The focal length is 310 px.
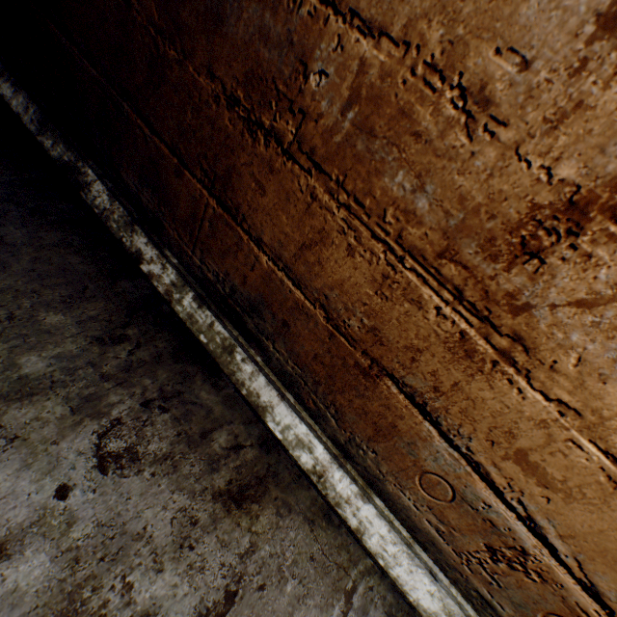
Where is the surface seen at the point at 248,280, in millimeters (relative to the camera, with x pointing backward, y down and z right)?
(-1210, -112, -236)

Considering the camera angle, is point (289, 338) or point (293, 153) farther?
point (289, 338)

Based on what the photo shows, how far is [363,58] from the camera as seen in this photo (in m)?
0.70

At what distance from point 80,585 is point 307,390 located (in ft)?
2.77

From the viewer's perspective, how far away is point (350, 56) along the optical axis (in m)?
0.71

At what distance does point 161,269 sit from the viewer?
4.89ft

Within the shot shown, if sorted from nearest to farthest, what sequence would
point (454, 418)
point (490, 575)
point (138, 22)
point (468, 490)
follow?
1. point (454, 418)
2. point (468, 490)
3. point (490, 575)
4. point (138, 22)

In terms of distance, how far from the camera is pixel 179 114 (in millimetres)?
1111

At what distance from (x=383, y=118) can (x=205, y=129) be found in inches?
25.7

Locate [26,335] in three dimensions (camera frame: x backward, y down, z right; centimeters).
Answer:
(-115, 10, -105)

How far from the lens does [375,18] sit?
0.66m

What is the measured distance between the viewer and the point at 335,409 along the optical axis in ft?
3.85

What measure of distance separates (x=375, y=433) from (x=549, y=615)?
703 millimetres

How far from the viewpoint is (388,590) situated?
46.4 inches

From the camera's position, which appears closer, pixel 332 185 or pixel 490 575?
pixel 332 185

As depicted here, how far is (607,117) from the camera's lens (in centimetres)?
51

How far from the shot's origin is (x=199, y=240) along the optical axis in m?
1.31

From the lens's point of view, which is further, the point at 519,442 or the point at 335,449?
the point at 335,449

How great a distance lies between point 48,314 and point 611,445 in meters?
1.80

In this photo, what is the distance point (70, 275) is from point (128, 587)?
119 centimetres

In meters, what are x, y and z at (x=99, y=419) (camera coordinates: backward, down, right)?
(-1.09, 0.39, -0.74)

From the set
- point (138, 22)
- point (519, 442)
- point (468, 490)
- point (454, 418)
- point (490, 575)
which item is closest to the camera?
point (519, 442)

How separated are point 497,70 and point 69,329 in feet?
5.08
